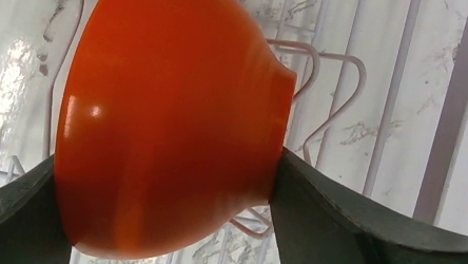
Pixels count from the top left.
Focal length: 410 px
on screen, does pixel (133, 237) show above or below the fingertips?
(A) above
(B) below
B
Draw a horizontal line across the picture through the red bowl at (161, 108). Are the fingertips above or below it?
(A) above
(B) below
B
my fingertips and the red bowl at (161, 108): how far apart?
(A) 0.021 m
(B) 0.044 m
B
